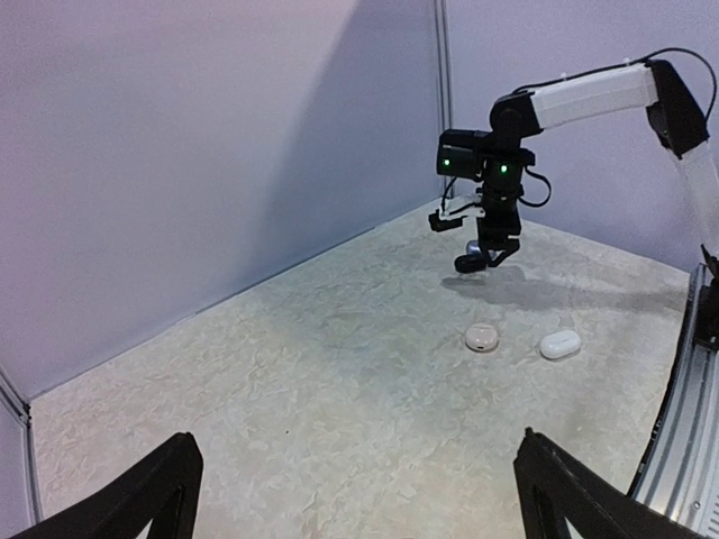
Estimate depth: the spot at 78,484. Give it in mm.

approx. 350 millimeters

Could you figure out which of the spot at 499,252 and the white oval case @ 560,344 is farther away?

the spot at 499,252

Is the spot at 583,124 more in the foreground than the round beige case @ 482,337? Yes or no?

no

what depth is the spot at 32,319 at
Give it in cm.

approx. 47.8 centimeters

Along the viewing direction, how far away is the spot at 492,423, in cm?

approx. 41.0 centimeters

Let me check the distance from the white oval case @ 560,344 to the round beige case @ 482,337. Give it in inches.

approx. 4.5 inches

